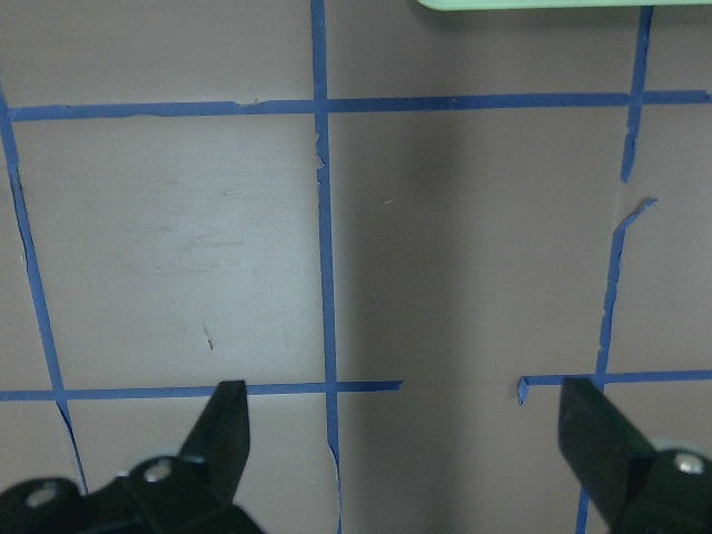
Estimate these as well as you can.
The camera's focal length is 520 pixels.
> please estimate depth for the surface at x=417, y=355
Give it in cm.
45.5
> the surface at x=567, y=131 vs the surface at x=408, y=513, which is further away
surface at x=408, y=513
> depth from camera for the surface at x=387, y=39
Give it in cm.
38.0
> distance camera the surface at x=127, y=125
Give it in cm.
39.3
